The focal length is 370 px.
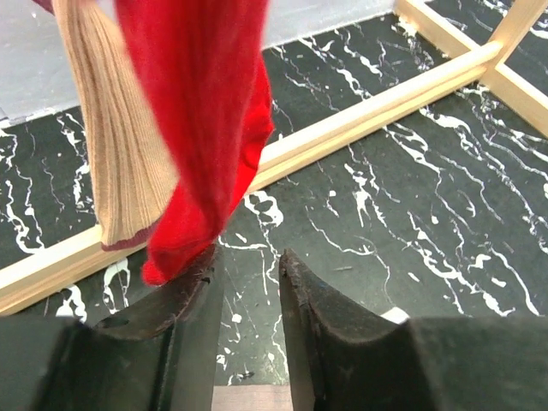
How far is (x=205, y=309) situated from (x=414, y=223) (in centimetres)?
27.0

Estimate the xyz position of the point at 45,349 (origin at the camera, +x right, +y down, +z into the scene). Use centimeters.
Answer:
(-2.0, 1.2, 3.0)

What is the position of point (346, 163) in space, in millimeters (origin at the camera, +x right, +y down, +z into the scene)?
(67, -39, 349)

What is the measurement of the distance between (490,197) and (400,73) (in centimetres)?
16.9

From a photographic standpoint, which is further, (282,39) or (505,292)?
(282,39)

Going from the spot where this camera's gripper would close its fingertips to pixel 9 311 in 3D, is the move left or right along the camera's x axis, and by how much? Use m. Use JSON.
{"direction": "left", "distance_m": 0.175}

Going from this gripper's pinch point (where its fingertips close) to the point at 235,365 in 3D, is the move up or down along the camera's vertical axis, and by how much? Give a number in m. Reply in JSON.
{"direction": "down", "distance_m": 0.091}

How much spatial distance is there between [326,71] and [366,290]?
0.246 meters

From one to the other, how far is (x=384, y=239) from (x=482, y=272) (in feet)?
0.268

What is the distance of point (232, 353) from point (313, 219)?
0.413 feet

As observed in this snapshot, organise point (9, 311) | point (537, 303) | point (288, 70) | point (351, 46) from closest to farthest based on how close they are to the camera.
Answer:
point (9, 311), point (537, 303), point (288, 70), point (351, 46)

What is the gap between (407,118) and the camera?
0.386 metres

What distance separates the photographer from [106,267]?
0.916 feet

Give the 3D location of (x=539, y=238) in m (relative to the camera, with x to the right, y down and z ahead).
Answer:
(0.228, 0.028, 0.327)

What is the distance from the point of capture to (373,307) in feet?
0.928

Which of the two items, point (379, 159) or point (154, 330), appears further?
point (379, 159)

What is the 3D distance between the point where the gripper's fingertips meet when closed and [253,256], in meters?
0.148

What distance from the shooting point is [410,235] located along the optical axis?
0.317 meters

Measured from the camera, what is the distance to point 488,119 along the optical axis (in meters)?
0.394

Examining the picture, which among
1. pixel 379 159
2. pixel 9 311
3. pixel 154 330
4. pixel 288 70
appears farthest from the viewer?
pixel 288 70

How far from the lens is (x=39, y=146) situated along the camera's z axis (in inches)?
12.94

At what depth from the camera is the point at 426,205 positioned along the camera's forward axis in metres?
0.334

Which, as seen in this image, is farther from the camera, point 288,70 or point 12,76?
point 288,70

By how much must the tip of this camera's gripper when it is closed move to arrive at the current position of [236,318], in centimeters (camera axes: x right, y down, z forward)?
(-1.8, 6.4, 12.0)

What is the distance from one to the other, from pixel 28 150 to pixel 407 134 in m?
0.360

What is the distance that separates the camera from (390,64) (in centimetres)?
42.5

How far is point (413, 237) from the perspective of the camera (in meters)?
0.316
